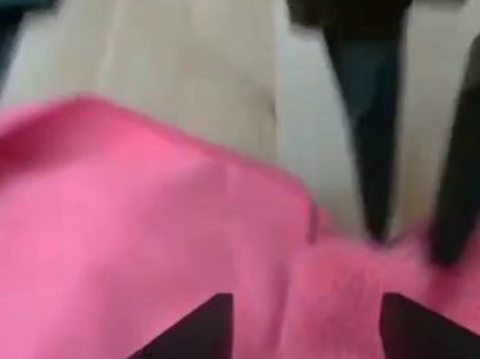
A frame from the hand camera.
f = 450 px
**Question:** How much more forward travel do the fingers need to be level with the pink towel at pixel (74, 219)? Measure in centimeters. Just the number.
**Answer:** 6.9

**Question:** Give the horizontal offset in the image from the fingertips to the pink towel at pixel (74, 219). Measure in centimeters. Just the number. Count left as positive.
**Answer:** 8.7

